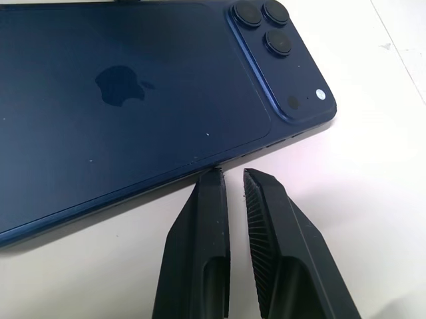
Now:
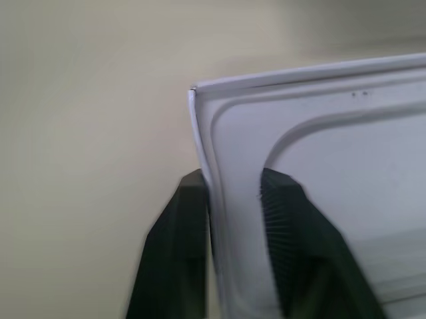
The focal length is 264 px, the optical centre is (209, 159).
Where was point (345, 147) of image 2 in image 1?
out of view
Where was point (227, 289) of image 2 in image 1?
out of view
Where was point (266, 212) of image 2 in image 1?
on the gripper
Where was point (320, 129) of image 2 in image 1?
out of view
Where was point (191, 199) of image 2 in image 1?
on the gripper
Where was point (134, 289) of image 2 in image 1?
on the gripper
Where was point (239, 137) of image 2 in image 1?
out of view
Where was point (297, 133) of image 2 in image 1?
out of view
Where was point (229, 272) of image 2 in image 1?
out of view
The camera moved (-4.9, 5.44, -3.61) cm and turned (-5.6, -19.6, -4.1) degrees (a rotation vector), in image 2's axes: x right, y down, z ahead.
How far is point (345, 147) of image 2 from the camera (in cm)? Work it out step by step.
Match in image 1: out of view, so can't triangulate
Depth by eye: about 10.8 cm
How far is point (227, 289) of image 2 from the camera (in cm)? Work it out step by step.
Match in image 1: out of view, so can't triangulate
Depth by eye: about 8.7 cm
